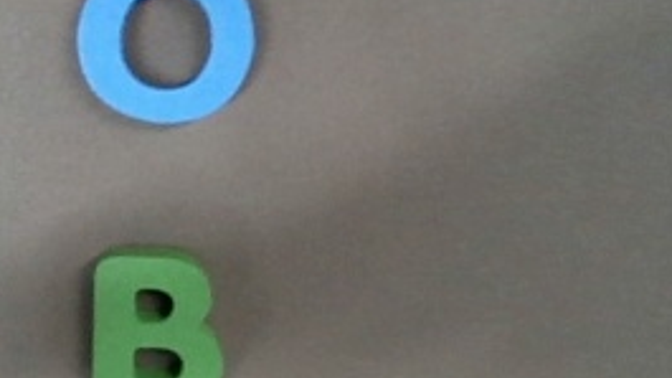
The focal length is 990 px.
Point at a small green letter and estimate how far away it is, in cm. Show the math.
Position in the image: (158, 353)
Edges: (95, 331), (211, 331)
Apparent span = 211 - 95 = 116 px
Physical span: about 2.3 cm
Distance from the camera = focal length * physical span / apparent span = 990 * 2.3 / 116 = 19.6 cm
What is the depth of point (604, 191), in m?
0.195
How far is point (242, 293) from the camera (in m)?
0.196
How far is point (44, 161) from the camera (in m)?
0.194
